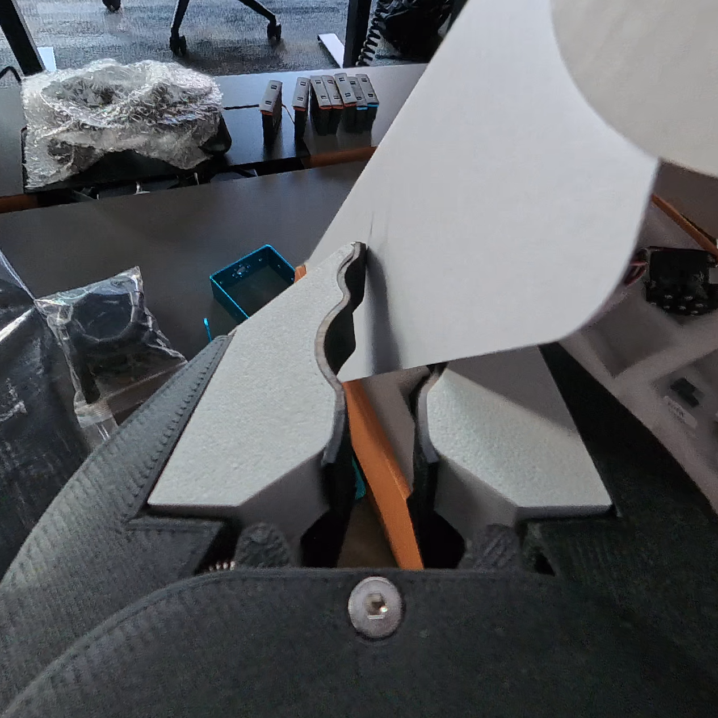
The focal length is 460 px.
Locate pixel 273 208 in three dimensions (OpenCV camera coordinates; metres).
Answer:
(-0.078, -0.146, 0.420)

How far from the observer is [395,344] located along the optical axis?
0.381 feet

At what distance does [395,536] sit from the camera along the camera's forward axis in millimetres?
277

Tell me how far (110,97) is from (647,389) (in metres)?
0.487

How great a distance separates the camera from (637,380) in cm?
30.2

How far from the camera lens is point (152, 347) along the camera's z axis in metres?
0.330

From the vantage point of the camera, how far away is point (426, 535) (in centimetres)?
23.3

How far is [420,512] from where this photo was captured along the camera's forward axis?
0.769 feet

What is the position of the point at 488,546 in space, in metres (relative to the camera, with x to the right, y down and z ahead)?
(0.017, 0.023, 0.062)

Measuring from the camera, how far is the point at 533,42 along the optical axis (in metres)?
0.065

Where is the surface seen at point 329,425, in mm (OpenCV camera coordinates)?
(-4, 10, 79)

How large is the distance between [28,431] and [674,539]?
1.153ft

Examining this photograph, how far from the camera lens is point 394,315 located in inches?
4.63

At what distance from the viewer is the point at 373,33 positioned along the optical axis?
4.101 feet
